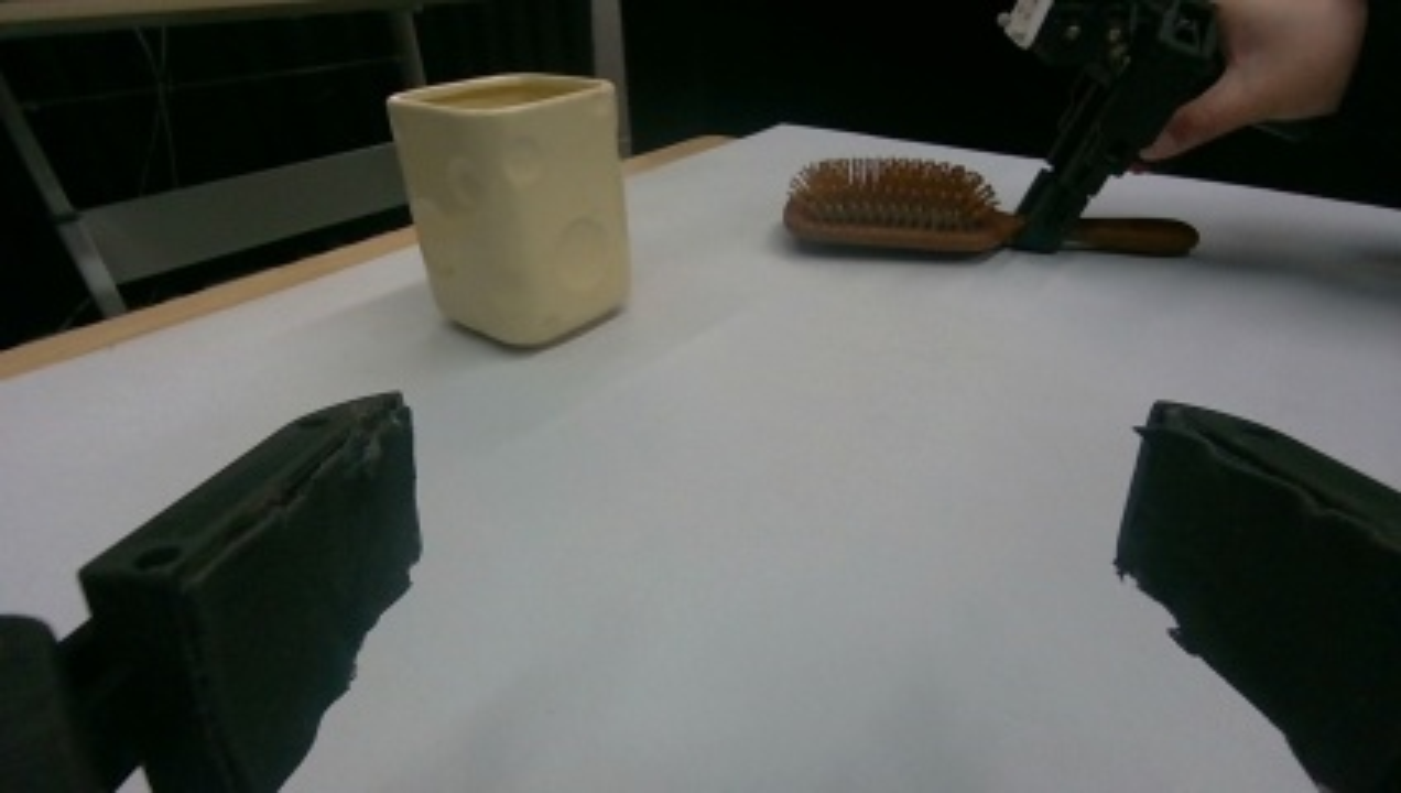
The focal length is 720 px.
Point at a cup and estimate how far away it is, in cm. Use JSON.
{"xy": [507, 137], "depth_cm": 28.6}
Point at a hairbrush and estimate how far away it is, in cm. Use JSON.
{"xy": [877, 203], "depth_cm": 42.3}
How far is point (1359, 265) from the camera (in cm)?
40.3
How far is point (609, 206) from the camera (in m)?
0.34
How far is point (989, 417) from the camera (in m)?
0.29
